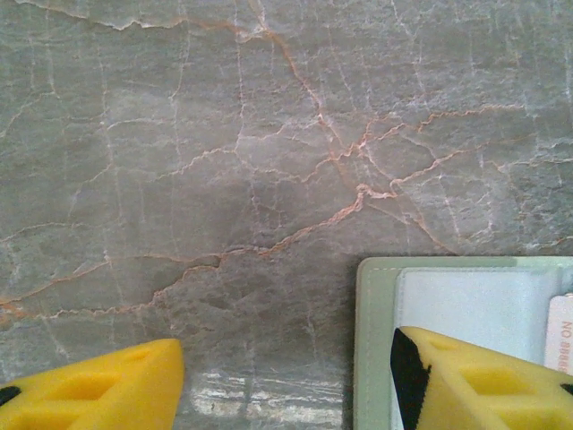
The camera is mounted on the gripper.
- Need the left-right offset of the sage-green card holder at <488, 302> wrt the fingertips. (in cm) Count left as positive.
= -7.4
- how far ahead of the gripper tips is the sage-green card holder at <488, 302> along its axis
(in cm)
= 3.3
